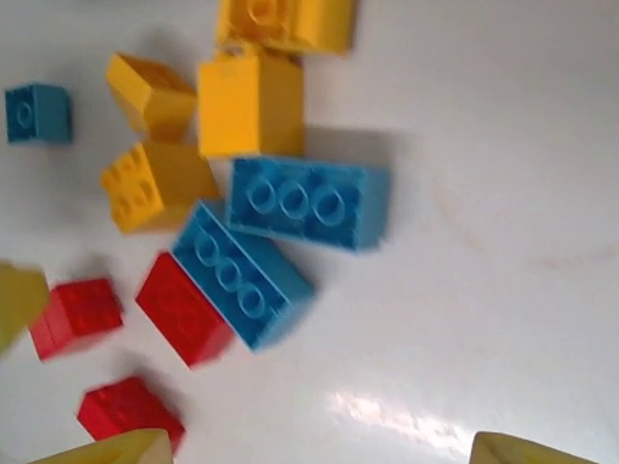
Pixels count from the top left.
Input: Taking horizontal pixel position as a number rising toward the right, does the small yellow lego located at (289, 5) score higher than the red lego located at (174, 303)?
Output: Yes
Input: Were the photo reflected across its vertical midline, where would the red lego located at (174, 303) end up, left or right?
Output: Right
